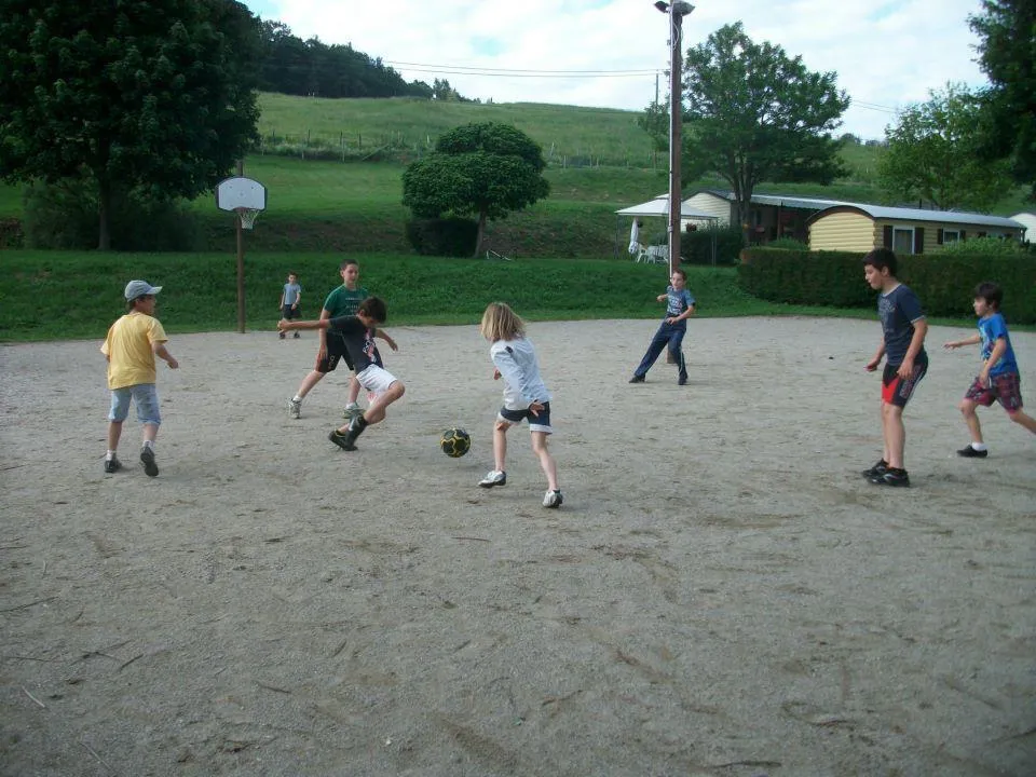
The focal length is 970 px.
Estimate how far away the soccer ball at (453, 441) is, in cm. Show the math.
Opposite edges: (439, 443), (471, 443)
Actual size ≈ 26.8 cm
Size in pixels = 471 − 439 = 32 px
Depth = focal length × actual size / size in pixels = 970 × 26.8 / 32 = 812.4 cm
